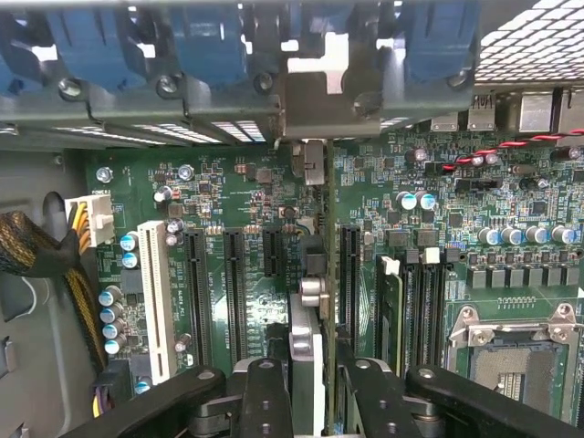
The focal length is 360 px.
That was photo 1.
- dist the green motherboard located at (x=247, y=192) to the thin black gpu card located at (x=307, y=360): 9.6cm
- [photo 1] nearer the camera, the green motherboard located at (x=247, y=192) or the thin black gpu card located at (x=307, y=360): the thin black gpu card
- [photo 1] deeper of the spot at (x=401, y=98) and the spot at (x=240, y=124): the spot at (x=240, y=124)
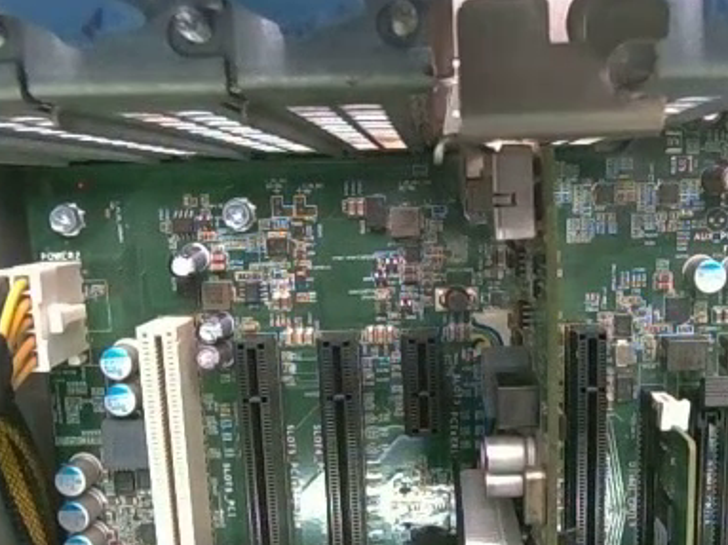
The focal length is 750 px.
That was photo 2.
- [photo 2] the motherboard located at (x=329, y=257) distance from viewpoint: 18.9cm
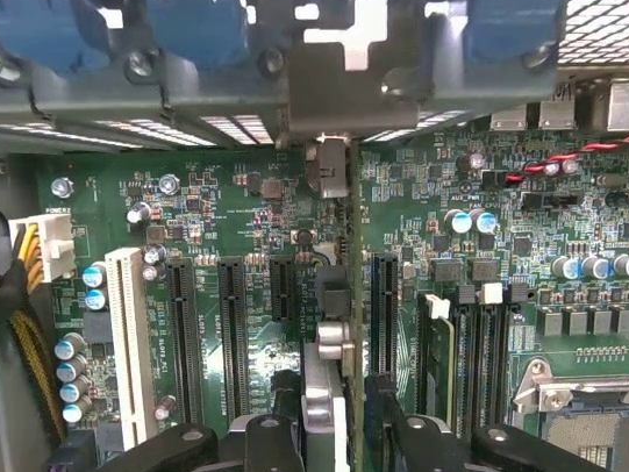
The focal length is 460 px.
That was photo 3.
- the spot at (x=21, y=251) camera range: 14.8cm
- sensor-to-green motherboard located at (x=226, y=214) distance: 18.3cm
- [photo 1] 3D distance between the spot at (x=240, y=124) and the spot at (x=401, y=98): 4.4cm
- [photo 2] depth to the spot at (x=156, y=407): 18.2cm
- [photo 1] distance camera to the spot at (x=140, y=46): 6.9cm
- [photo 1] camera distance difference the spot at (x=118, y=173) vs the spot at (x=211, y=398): 9.1cm
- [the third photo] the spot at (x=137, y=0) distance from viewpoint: 6.8cm
